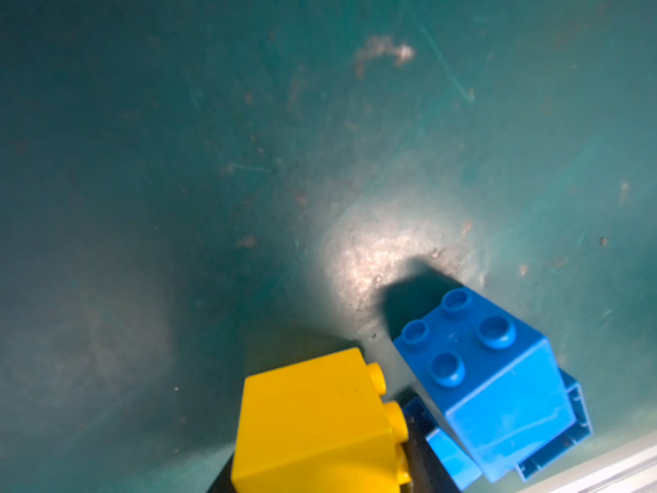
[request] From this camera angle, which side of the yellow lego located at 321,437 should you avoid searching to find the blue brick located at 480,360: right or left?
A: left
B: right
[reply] A
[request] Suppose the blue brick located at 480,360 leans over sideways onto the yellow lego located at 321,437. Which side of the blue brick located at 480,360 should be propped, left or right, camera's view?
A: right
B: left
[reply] B
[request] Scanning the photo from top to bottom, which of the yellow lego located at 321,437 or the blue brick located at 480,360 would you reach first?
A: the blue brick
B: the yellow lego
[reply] A
